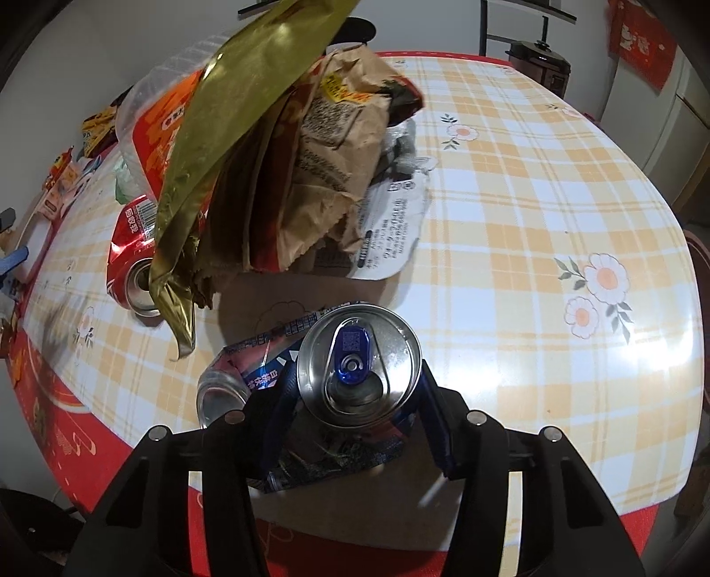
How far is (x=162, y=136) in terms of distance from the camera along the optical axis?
0.079 m

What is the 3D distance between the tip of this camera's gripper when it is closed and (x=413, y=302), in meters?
0.049

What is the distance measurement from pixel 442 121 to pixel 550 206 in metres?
0.135

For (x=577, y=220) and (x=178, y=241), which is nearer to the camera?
(x=178, y=241)

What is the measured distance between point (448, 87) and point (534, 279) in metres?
0.279

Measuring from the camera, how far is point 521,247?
5.85 inches

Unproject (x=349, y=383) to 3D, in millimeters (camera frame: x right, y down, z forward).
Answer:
(-2, 34, 102)

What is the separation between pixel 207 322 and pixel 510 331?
0.187m

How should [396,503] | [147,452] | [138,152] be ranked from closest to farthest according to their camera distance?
[147,452]
[138,152]
[396,503]

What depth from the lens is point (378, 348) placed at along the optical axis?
0.354ft

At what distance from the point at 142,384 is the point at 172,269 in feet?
0.529

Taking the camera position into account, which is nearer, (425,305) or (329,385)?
(329,385)

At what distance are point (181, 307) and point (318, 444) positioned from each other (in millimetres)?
82

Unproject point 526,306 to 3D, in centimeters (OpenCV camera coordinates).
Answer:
(9.9, 0.7, 13.3)

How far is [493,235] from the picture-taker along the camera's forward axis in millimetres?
156

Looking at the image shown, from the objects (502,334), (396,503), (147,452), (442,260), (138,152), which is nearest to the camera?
(147,452)

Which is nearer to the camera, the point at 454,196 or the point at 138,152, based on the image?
the point at 138,152

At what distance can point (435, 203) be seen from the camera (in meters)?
0.174

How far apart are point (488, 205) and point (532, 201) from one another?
39mm

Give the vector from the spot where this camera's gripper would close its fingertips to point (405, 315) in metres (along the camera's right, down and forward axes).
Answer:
(0.027, -0.026, 0.016)

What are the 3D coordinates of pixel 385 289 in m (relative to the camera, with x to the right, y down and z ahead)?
(0.018, -0.004, 0.154)

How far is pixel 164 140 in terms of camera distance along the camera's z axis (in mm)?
82

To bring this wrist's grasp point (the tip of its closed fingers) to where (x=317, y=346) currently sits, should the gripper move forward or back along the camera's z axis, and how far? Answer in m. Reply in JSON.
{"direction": "back", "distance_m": 0.020}

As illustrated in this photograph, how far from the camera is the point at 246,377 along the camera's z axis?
0.130m

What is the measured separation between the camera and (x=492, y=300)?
5.48 inches

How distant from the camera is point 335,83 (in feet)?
0.271

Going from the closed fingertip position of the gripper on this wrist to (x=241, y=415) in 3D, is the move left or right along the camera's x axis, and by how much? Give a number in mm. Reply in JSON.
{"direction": "left", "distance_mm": 37}
